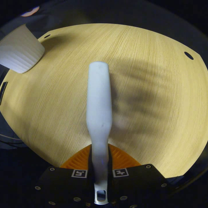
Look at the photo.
Query: depth check: the broom at [99, 101] vs pixel [146, 143], which is farther
Result: pixel [146, 143]
Query: how far apart the broom at [99, 101] and pixel [146, 143]
Use cm. Leave out the unit.
Result: 13
Query: Could you work out the distance between pixel [171, 124] and pixel [35, 123]? Use cm. Leave out the unit.
Result: 31
Query: Check if pixel [128, 77] is closer to camera than pixel [66, 56]. Return a boolean.
Result: True
Query: How much distance lies between pixel [66, 56] and pixel [30, 145], point to point? Use cm. Leave out the unit.
Result: 31
Query: Where along the depth axis is pixel [35, 123], counting from the camera? Use cm. Leave out the unit.
Result: 18
Query: Pixel [30, 145] — depth? Use cm. Leave out the unit.
Result: 17
